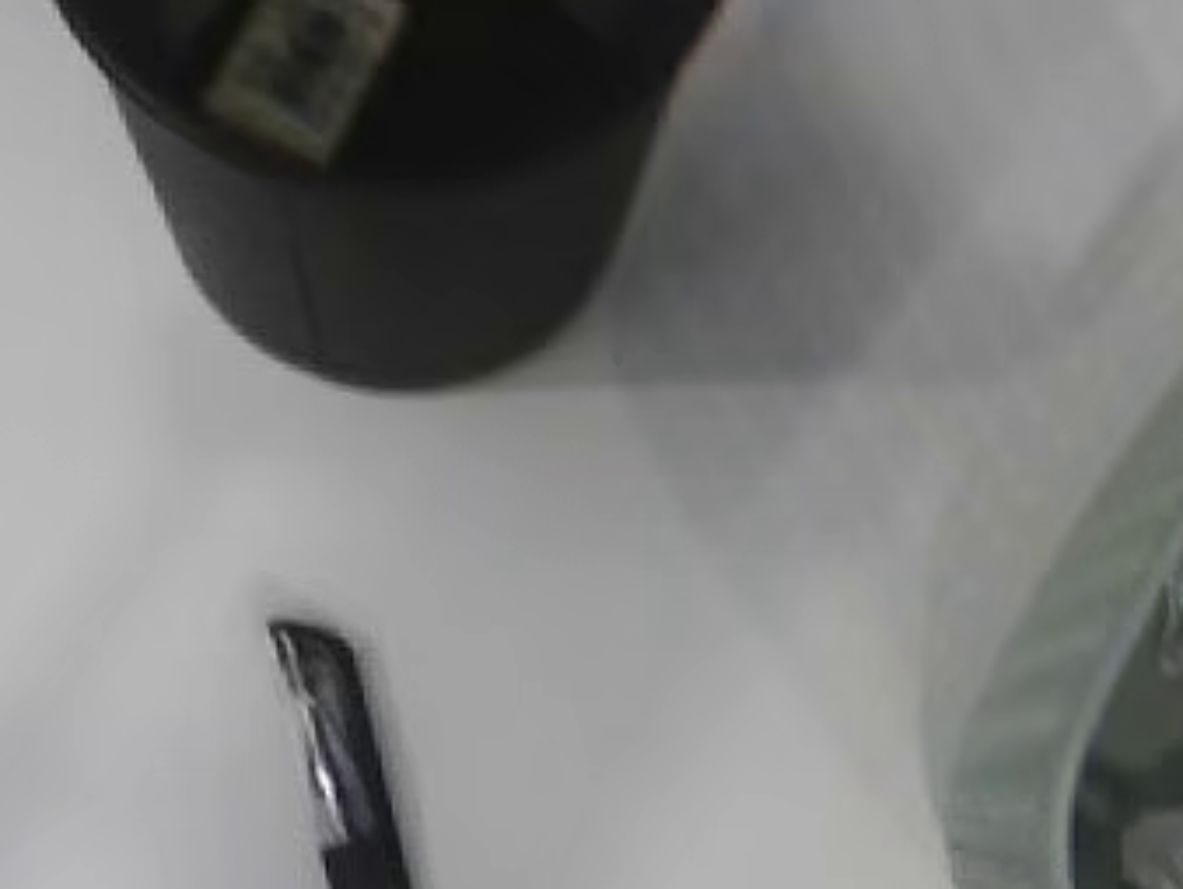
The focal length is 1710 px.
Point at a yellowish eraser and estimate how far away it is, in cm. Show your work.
Position in the image: (302, 64)
Endpoints: (243, 25), (369, 88)
Span in pixels = √((369 − 243)² + (88 − 25)²) = 141 px
Physical span ≈ 2.2 cm
Distance = focal length × physical span / span in pixels = 1710 × 2.2 / 141 = 26.7 cm
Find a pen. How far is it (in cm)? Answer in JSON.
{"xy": [365, 859], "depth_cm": 27.8}
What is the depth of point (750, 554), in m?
0.297
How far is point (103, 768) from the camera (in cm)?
28.3
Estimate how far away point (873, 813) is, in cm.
29.4
